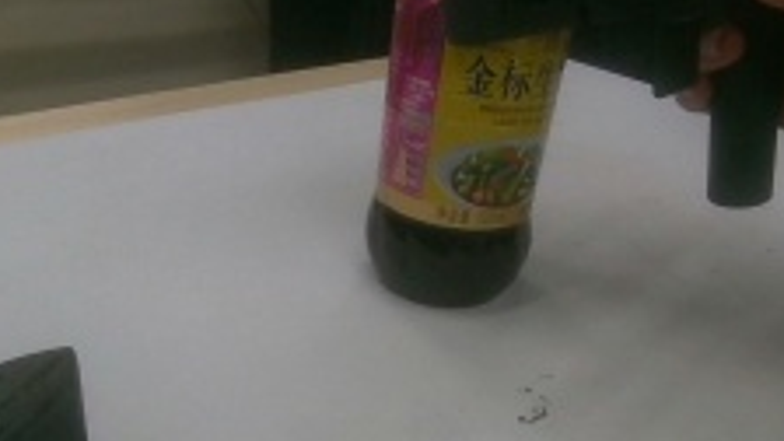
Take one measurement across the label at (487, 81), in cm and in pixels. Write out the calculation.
Physical size: about 5.5 cm
Edge pixels: (390, 68), (553, 91)
Size in the image = sqrt((553 - 390)^2 + (91 - 68)^2) = 165 px
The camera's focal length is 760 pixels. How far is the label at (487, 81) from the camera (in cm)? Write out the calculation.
Depth = focal length * physical size / size in the image = 760 * 5.5 / 165 = 25.3 cm
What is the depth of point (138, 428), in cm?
22.5
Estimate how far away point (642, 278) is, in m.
0.334
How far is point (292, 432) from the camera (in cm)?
23.0
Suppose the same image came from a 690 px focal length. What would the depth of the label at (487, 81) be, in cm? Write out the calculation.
Depth = focal length * physical size / size in the image = 690 * 5.5 / 165 = 23.0 cm
